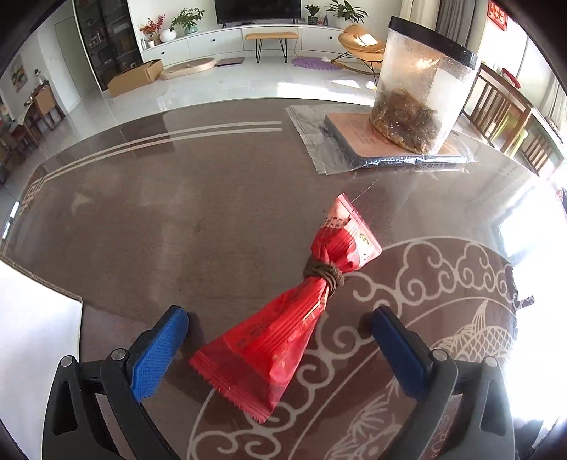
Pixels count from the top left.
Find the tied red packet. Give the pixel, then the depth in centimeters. x=301, y=311, 9.0 cm
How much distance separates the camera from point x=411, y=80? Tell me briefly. Its depth is about 11.0 cm.
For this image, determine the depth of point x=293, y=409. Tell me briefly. About 9.3 cm.
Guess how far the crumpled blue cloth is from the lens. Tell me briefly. This image doesn't seem to have a crumpled blue cloth in it.
